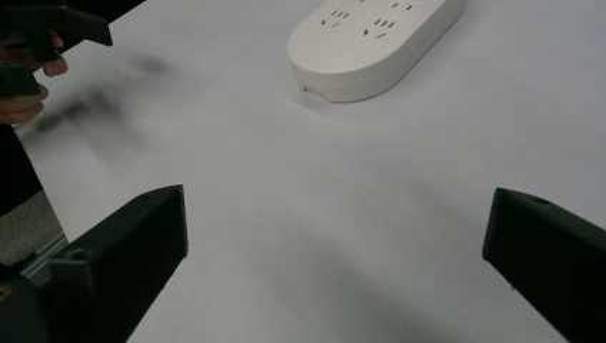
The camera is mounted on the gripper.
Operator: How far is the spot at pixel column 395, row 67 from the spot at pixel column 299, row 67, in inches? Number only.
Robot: 2.8
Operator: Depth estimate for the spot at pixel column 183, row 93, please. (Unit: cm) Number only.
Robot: 31.4
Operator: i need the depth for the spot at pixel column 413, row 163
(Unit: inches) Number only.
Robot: 7.7
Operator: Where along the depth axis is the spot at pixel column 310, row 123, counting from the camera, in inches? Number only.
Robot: 9.4
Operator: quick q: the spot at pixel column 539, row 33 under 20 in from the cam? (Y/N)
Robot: Y
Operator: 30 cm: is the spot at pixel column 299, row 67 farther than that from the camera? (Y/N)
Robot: N
